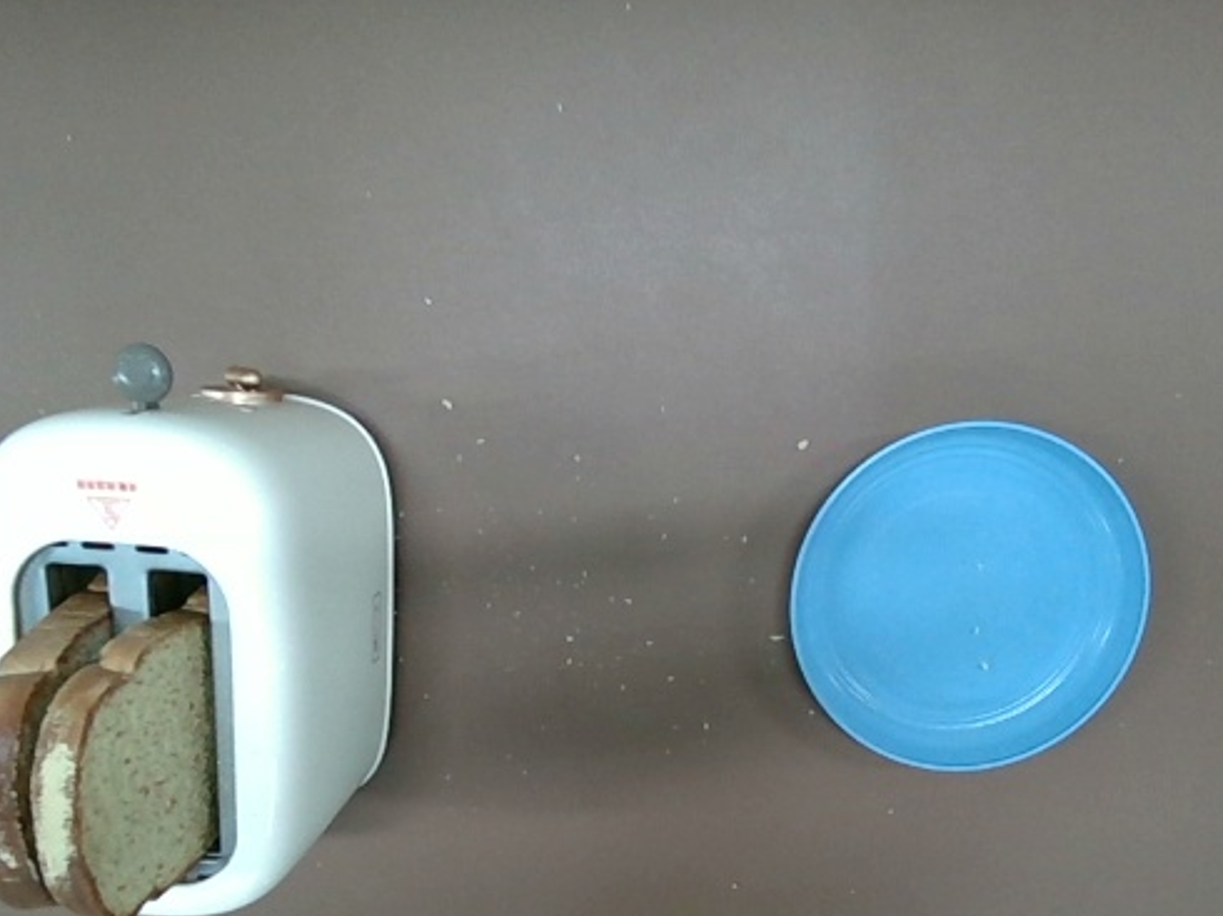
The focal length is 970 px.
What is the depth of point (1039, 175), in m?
0.50
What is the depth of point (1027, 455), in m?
0.52
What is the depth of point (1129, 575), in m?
0.54
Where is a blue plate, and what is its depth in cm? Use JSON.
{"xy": [969, 592], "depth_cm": 54.8}
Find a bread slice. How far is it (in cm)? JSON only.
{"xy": [3, 707], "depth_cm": 34.2}
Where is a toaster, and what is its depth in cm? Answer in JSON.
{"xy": [243, 492], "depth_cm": 38.7}
